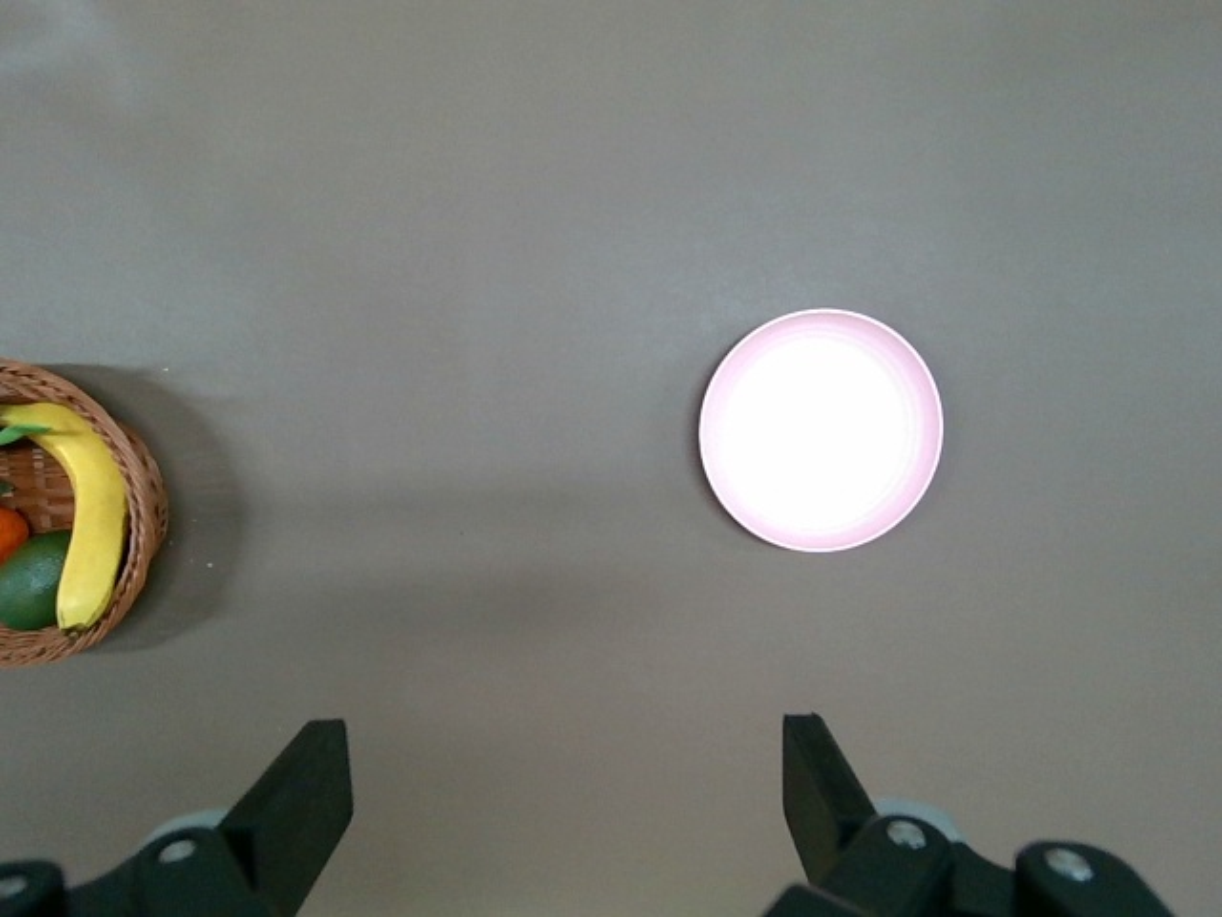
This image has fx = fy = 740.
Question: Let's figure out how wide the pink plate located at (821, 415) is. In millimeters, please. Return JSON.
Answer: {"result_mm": 199}

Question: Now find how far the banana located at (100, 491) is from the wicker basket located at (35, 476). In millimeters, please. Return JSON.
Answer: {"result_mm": 109}

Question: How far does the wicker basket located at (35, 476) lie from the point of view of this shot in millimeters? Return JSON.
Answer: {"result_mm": 622}

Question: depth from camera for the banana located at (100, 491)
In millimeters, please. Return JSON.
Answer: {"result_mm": 568}

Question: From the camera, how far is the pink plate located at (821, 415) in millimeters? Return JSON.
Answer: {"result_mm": 611}

